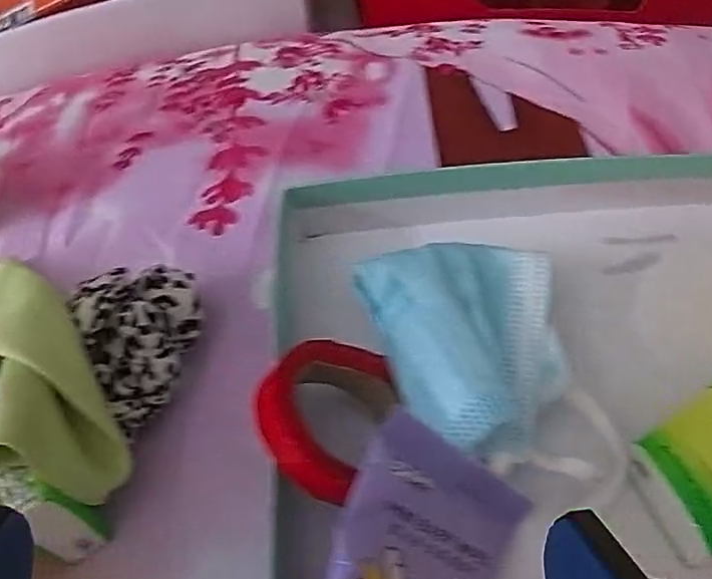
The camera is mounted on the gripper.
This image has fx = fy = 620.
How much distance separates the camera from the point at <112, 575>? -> 19.0 centimeters.
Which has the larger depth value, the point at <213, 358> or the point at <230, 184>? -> The point at <230, 184>.
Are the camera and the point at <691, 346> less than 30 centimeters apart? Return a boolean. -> True
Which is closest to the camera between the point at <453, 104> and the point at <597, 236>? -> The point at <597, 236>.
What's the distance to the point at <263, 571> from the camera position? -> 19.1 centimeters.
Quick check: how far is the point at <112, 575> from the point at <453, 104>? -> 28.4 centimeters.
